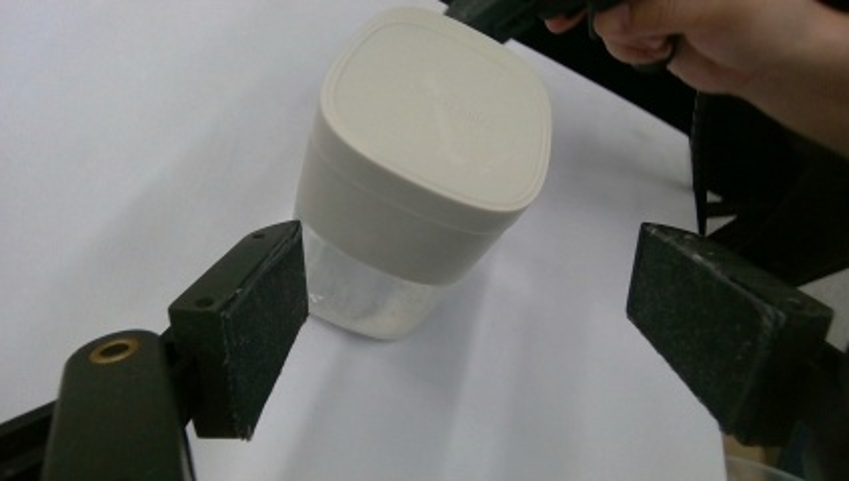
| the white container longest visible dimension | 137 millimeters |
| the white container width, estimated | 66 millimeters |
